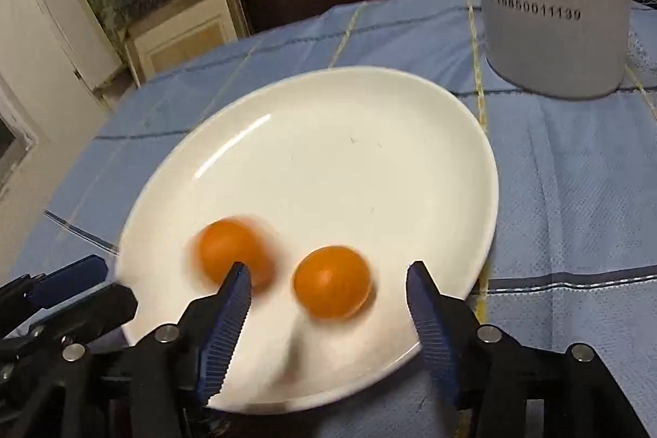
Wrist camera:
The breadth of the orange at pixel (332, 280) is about 36 millimetres.
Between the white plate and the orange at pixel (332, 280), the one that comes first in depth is the orange.
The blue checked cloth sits 132 millimetres from the camera.
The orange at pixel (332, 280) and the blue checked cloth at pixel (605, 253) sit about 146 millimetres from each other.
